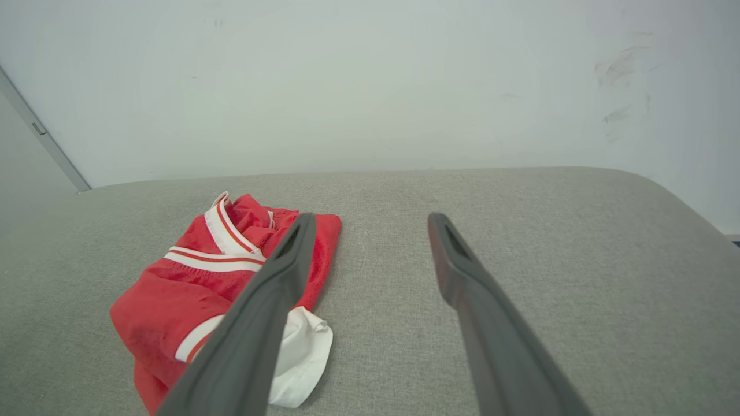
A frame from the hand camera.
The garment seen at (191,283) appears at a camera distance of twenty-two centimetres.
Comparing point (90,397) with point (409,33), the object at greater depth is point (409,33).
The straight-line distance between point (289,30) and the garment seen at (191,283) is fifty centimetres.
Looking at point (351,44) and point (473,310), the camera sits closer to point (473,310).
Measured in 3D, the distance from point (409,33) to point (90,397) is sixty-three centimetres.
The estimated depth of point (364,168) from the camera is sixty-six centimetres.
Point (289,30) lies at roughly fifty-three centimetres from the camera.
